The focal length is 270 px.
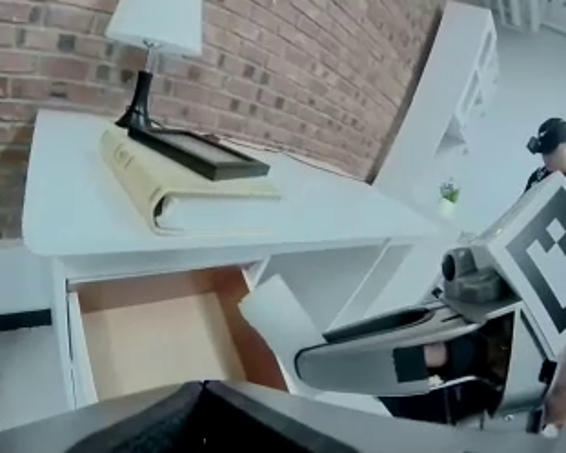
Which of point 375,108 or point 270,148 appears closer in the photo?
point 270,148

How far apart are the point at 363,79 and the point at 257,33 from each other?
0.675 meters

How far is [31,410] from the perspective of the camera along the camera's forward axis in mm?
456

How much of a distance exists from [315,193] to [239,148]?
326 millimetres

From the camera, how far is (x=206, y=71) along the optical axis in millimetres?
758

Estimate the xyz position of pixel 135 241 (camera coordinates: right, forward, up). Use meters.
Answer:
(-0.121, 0.205, -0.011)

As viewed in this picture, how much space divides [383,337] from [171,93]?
0.807 m

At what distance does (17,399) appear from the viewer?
44.9 cm

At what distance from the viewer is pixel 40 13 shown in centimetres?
37.5

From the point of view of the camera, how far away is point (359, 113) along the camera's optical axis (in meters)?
1.419

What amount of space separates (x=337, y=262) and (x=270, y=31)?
792 millimetres

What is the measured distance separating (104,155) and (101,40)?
0.467 m

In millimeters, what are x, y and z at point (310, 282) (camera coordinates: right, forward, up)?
(103, 1015, -203)

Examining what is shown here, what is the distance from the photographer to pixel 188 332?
437 millimetres

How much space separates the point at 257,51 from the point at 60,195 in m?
0.851

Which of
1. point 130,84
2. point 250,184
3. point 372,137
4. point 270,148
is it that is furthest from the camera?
point 372,137

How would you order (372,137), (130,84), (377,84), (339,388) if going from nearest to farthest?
(339,388) < (130,84) < (377,84) < (372,137)

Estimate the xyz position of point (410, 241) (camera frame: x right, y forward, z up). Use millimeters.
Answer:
(461, 1014, -47)

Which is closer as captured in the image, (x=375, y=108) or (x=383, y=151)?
(x=375, y=108)

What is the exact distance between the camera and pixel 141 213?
0.738ft

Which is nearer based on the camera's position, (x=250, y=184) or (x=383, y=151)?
(x=250, y=184)

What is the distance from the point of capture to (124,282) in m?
0.355

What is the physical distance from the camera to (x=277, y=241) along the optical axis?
0.343m
